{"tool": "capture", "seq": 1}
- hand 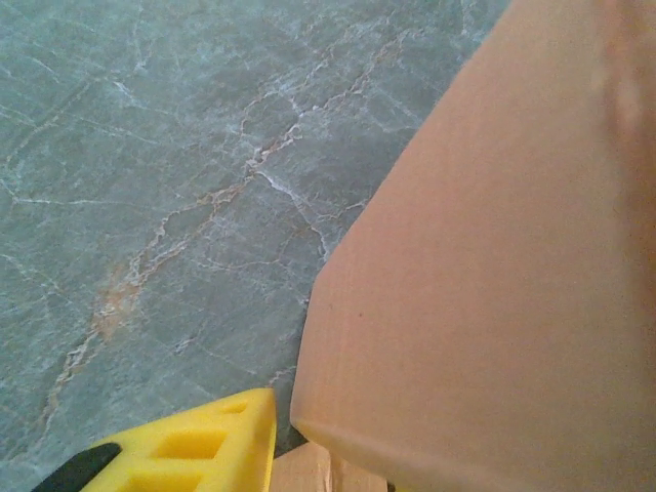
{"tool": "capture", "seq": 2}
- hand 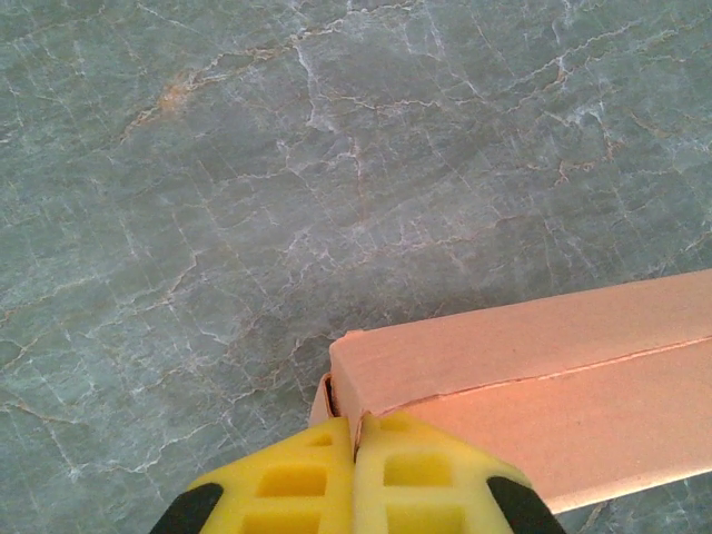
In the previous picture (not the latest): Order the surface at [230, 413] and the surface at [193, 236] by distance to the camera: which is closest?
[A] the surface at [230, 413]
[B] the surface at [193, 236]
A
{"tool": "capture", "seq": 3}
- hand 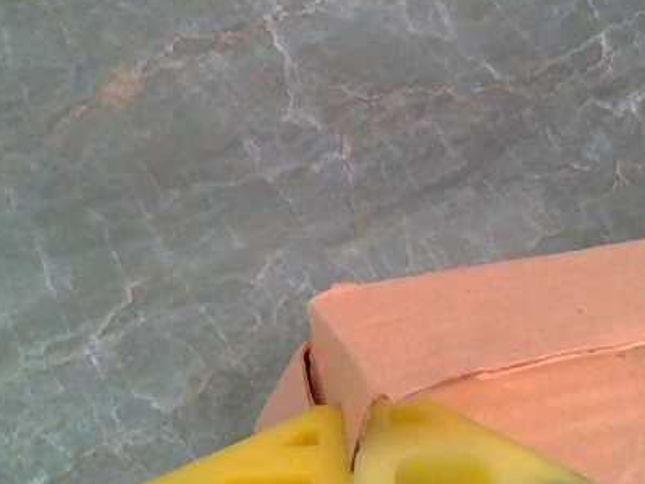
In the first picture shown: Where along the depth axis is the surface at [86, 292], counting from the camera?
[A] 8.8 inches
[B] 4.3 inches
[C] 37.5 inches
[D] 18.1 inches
B
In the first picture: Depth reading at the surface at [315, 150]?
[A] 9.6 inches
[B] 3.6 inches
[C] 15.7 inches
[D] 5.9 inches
D
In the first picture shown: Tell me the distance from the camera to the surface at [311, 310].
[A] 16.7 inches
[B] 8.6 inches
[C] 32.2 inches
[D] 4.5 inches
D
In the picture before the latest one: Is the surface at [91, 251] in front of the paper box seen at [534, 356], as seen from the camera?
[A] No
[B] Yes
A
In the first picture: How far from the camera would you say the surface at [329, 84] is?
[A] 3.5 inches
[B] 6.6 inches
B
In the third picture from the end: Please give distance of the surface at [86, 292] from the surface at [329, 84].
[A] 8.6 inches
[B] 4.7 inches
B
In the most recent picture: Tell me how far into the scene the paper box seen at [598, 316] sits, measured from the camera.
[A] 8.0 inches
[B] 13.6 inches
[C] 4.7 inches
C
